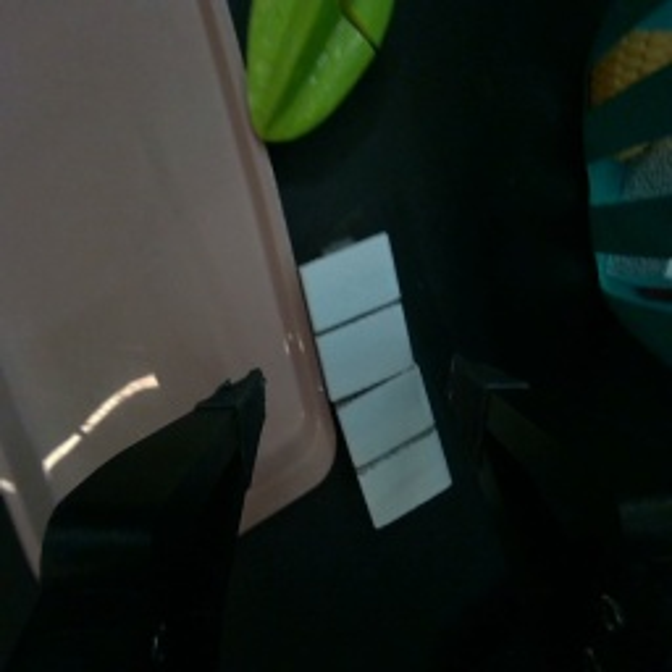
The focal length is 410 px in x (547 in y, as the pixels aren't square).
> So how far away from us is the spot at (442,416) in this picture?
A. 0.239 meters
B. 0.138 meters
A. 0.239 meters
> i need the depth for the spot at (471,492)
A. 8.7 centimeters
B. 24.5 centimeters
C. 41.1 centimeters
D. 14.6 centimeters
B. 24.5 centimeters
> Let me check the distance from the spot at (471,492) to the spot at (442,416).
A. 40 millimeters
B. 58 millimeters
A. 40 millimeters
